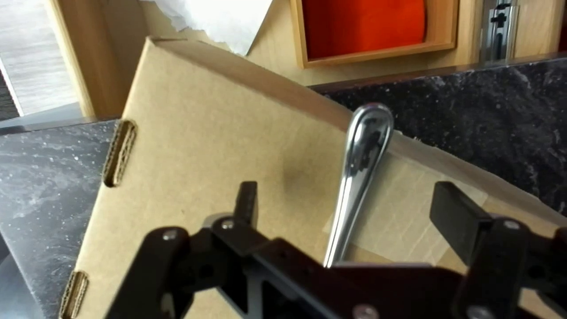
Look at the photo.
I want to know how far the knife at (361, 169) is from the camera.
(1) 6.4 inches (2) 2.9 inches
1

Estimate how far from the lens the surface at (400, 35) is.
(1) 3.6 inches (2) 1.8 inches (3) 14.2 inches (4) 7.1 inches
3

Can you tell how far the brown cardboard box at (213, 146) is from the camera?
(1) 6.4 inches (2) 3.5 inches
1

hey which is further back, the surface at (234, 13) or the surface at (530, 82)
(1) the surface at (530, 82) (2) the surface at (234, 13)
2

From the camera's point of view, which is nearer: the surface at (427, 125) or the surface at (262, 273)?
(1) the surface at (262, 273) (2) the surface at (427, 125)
1

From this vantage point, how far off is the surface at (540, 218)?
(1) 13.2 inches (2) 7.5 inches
2

